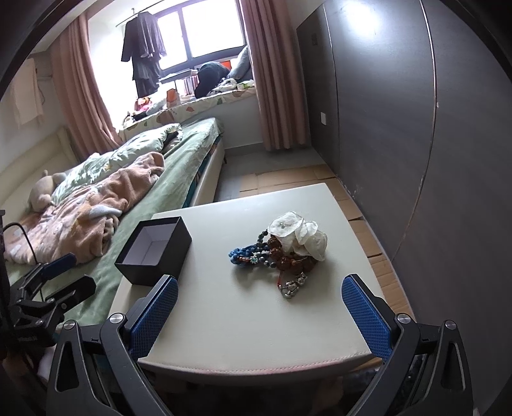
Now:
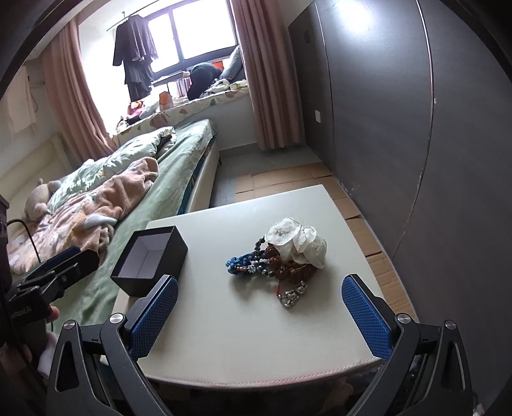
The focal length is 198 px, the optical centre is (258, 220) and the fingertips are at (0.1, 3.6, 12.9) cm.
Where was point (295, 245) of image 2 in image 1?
[297, 237]
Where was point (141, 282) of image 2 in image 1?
[145, 269]
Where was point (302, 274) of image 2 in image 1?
[303, 266]
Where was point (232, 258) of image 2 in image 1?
[235, 249]
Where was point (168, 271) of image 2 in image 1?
[170, 265]
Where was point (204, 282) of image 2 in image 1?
[207, 272]
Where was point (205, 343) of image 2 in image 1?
[206, 331]
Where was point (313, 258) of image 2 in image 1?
[314, 250]
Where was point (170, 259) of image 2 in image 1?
[174, 248]
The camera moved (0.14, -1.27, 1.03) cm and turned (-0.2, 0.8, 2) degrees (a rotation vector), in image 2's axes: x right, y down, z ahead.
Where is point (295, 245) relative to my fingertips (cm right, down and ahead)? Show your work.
Same point in image 1: (297, 237)
Lens distortion: small
With the camera's turn undone = (297, 237) rotated by (0.2, -0.8, -2) degrees = (295, 235)
Shift in y = 235 - 245 = -10 px
Pixels from centre = 235 - 220 = 15 px
Depth = (focal length × move down - pixels from centre × move ahead) / shift = (198 × (-1.27) - 15 × 1.03) / (-10) = (-251.46 - 15.45) / (-10) = -266.91 / (-10) = 26.7 cm
Right of the camera = (x - centre x) × depth / focal length = (295 - 258) × 26.7 / 198 = 5.0 cm
Down from the camera = (y - centre y) × depth / focal length = (245 - 220) × 26.7 / 198 = 3.4 cm
Offset = (right, down, depth) - fingertips = (5.0, 3.4, 26.7) - (0.1, 3.6, 12.9) = (4.9, -0.2, 13.8) cm
Would the fingertips close on that exact spot? no
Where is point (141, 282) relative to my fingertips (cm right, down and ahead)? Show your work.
Same point in image 1: (145, 269)
Lens distortion: too large to triangulate
Estimated depth ≈ 24.8 cm
Right of the camera ≈ -17.5 cm
Down from the camera ≈ 9.2 cm
Offset = (right, down, depth) - fingertips = (-17.5, 9.2, 24.8) - (0.1, 3.6, 12.9) = (-17.6, 5.6, 11.9) cm
Would the fingertips close on that exact spot? no
